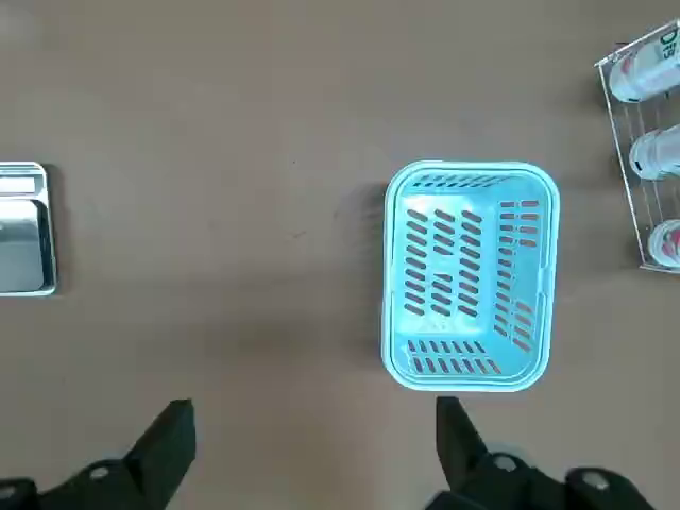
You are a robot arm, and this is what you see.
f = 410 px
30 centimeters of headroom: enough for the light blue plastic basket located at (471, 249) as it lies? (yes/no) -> yes
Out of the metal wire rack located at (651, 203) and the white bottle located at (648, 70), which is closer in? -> the white bottle
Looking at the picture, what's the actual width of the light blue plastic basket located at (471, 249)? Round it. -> around 20 centimeters
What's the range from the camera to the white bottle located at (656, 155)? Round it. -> around 54 centimeters
